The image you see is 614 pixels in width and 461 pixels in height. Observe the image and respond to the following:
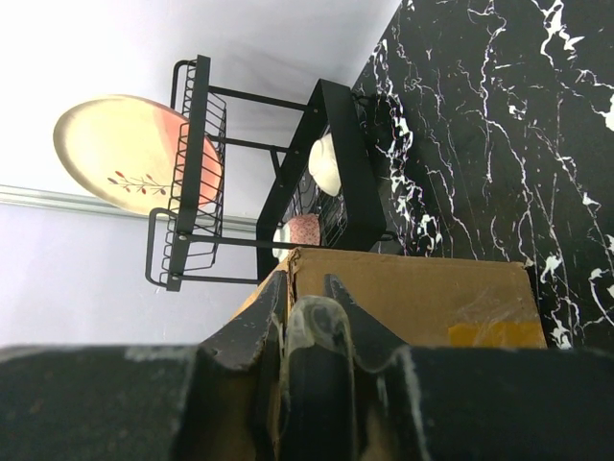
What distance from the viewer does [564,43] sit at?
26.7 cm

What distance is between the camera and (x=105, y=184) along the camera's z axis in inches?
20.83

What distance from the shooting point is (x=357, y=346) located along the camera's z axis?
0.080 metres

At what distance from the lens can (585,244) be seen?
9.31 inches

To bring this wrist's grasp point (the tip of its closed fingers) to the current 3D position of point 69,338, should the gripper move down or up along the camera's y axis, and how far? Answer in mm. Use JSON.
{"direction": "down", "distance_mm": 189}

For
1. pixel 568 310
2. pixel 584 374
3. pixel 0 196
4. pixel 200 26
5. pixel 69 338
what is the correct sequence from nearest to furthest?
pixel 584 374 < pixel 568 310 < pixel 200 26 < pixel 69 338 < pixel 0 196

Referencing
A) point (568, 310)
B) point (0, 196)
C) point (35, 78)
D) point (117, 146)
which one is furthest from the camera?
point (0, 196)

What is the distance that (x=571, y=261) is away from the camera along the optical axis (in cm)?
24.4

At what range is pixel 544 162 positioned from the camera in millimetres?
271

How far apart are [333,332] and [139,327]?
82.8cm

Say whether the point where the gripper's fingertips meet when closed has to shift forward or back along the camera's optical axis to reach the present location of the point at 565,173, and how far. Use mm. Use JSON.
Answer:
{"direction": "forward", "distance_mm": 106}

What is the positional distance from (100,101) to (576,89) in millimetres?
453

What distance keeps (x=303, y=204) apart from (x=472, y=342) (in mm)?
569

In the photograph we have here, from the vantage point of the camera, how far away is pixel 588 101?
0.246 meters

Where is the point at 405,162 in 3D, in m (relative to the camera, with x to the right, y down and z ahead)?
(0.113, -0.085, 0.448)

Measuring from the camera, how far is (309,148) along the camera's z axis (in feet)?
2.225

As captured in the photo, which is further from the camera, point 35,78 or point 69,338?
point 69,338

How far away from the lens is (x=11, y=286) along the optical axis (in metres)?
0.752

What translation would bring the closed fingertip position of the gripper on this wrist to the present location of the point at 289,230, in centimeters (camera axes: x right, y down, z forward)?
(-3.4, -2.5, 46.9)

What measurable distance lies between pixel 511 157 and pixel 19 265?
0.912 m

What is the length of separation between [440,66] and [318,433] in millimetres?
425

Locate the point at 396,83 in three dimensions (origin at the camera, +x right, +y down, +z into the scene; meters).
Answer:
(0.113, -0.199, 0.492)

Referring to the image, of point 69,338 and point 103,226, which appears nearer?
point 69,338

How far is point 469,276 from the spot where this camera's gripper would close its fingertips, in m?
0.143

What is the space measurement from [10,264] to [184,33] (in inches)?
23.94

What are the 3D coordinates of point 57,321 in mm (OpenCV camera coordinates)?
(-513, 175, 751)

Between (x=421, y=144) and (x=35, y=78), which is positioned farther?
(x=35, y=78)
